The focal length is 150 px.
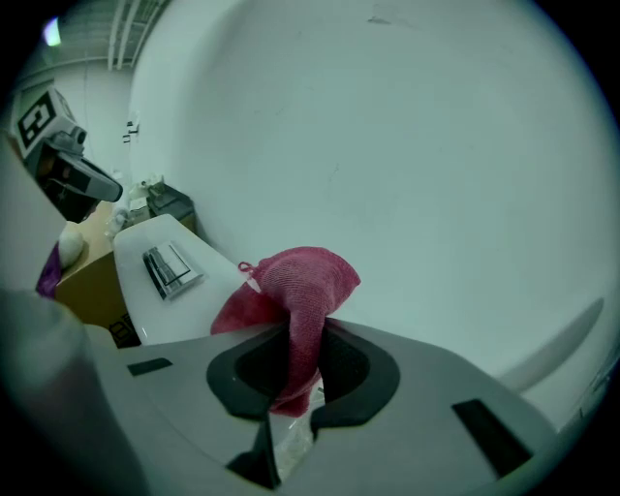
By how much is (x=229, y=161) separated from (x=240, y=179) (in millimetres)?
49

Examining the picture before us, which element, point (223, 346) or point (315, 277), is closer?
point (223, 346)

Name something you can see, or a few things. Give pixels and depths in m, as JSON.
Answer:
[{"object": "pink-red knitted cloth", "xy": [299, 280], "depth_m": 0.095}]

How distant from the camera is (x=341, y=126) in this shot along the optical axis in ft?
0.425

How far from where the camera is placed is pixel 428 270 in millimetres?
141

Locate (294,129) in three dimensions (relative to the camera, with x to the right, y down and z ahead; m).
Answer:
(-0.018, -0.146, 0.153)

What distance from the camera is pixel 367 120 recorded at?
115 mm

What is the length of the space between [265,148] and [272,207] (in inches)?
3.48

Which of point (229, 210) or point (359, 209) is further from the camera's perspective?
point (229, 210)

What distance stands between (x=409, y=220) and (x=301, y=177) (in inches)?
5.35

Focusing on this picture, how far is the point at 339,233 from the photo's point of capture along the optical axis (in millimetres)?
181

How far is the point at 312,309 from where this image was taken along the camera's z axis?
8.6 cm

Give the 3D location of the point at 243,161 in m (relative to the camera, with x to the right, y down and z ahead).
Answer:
(-0.108, -0.141, 0.210)

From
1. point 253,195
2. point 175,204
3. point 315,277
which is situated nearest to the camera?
point 315,277

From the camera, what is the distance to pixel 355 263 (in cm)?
18.6

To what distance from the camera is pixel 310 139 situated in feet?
0.495

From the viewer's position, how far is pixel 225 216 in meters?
0.291

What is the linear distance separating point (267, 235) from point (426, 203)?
0.745 feet
